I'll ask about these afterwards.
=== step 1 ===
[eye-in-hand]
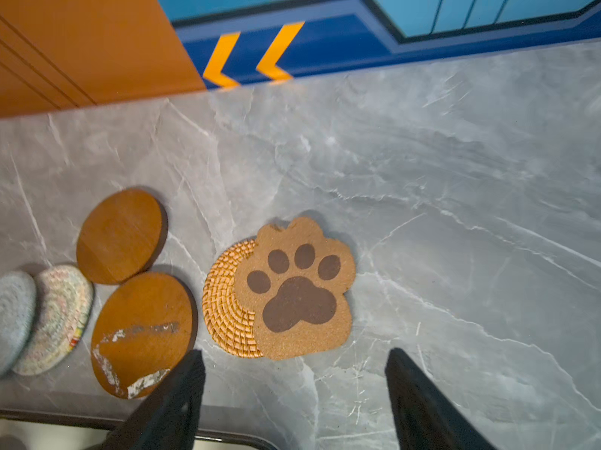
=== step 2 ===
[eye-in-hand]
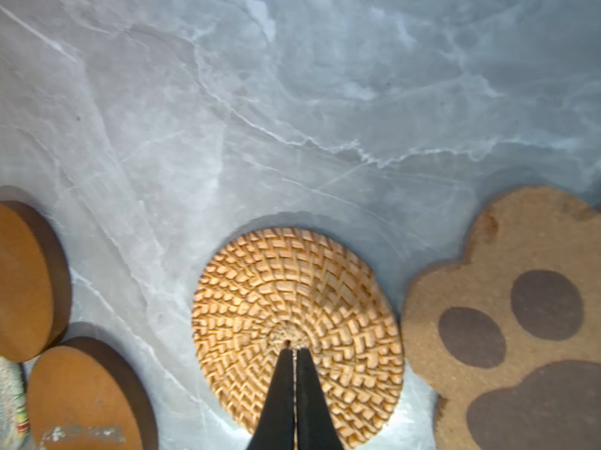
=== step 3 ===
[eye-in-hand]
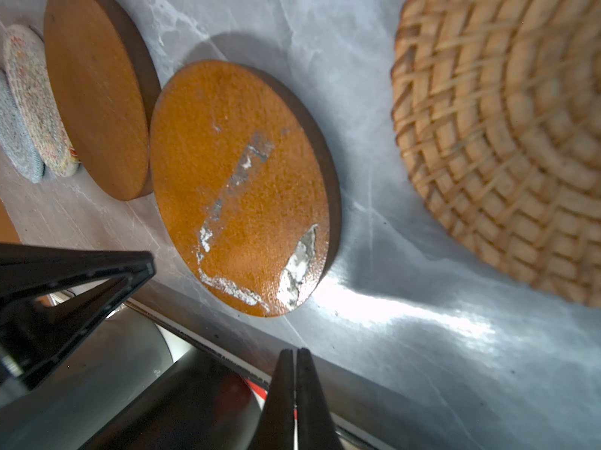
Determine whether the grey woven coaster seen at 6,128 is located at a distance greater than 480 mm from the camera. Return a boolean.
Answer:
false
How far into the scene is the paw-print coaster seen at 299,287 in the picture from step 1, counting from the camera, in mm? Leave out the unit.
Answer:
243
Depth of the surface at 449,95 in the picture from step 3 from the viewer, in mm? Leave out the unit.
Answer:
64
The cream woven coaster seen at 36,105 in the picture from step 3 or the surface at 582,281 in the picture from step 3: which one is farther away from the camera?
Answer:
cream woven coaster seen at 36,105 in the picture from step 3
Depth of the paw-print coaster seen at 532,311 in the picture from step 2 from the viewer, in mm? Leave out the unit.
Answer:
91
